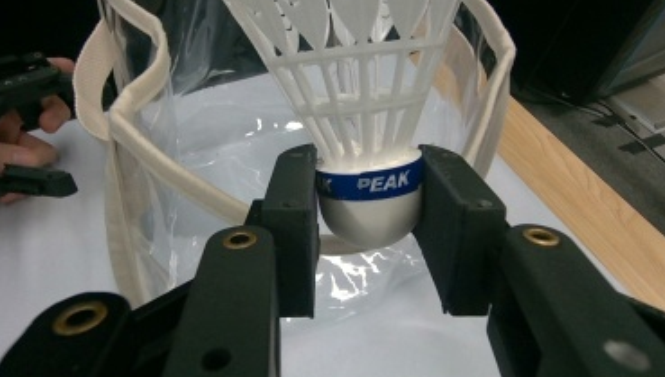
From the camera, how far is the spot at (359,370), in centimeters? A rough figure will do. 28 centimeters
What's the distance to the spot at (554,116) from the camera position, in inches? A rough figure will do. 58 inches
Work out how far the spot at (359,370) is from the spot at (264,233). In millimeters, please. 245 millimeters
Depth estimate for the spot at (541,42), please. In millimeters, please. 1331 millimeters
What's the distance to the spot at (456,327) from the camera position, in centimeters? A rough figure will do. 30 centimeters
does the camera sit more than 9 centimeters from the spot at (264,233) no
